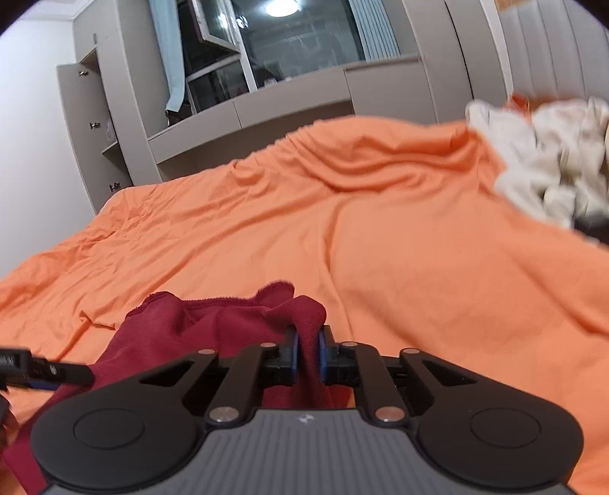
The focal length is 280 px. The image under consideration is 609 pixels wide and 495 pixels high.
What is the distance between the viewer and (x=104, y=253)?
0.781m

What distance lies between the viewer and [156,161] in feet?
5.403

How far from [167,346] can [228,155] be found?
1808mm

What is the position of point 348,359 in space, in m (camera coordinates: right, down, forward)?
(0.015, 0.034, 0.099)

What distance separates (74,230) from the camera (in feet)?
4.751

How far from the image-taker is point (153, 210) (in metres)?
0.995

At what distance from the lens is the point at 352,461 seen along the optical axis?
43 mm

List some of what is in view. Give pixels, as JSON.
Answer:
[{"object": "cloth", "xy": [304, 323]}]

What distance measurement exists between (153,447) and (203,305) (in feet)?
0.654

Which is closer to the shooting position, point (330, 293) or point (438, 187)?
point (330, 293)

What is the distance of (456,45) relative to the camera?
3.516 feet

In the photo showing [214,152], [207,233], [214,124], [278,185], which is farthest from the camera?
[214,152]

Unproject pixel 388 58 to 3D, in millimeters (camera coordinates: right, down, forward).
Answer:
(443, -1146, 1208)

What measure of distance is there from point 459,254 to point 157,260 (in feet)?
1.812

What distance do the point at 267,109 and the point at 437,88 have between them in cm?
98.9

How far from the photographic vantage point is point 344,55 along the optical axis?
1.898 metres

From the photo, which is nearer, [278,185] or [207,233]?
[207,233]

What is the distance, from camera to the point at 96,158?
1.609 meters
